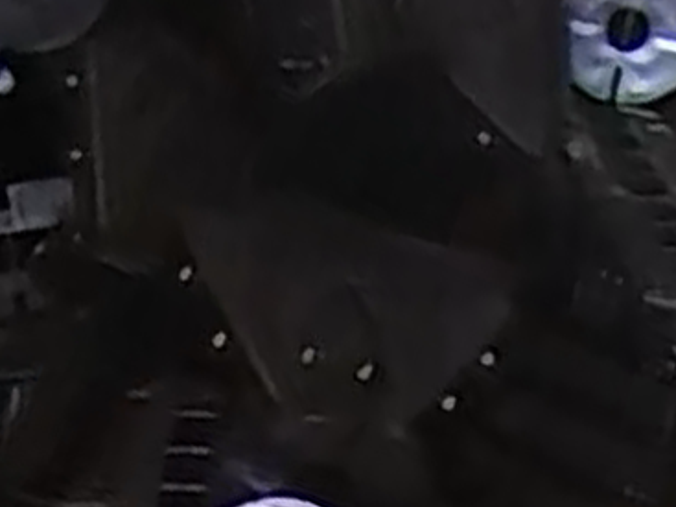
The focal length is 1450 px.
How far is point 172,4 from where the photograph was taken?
0.99m

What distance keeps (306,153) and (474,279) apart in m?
0.14

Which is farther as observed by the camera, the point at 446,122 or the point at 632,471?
the point at 446,122

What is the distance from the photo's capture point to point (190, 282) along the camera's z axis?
0.85 m

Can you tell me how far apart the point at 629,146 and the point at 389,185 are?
0.609ft

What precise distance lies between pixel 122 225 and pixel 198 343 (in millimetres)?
99

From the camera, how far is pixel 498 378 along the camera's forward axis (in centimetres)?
91.9

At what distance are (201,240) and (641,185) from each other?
31.7cm

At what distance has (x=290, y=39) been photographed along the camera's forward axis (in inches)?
38.55

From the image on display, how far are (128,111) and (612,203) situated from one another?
1.091ft

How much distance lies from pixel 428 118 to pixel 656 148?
0.17 meters

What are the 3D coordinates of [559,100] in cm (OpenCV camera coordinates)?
(15.9, -11.0, 105.3)

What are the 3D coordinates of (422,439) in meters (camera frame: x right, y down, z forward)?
(0.050, 0.109, 0.858)

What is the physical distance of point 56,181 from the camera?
96.7 centimetres

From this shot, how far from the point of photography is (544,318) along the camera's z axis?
95.5 centimetres

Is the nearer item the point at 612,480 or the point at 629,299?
the point at 612,480

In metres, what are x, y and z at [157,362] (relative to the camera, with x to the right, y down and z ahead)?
(-0.114, 0.069, 0.915)

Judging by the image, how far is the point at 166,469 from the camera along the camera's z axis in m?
0.88

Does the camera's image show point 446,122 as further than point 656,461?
Yes

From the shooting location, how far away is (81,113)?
94.6 centimetres

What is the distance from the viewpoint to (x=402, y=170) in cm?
98.6
